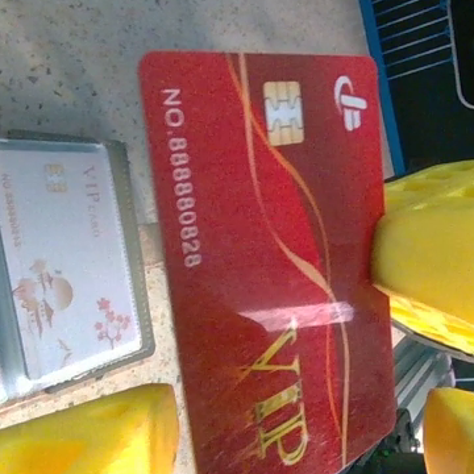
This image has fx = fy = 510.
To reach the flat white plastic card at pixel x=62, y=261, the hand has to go left.
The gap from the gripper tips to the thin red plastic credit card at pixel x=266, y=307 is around 0.8 inches.
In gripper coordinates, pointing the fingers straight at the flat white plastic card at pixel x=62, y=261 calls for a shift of 3.7 inches left and 1.2 inches down.
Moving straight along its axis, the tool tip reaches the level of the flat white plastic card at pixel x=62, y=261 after 4.2 inches.
